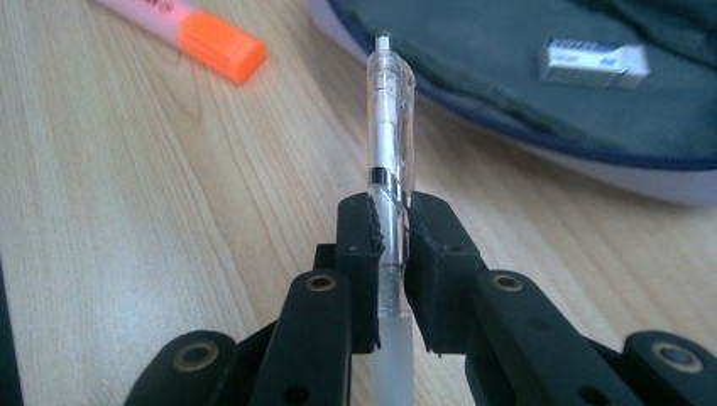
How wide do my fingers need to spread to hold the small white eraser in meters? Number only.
0.020

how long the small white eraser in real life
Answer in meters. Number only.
0.046

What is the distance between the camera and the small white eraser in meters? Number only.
0.163

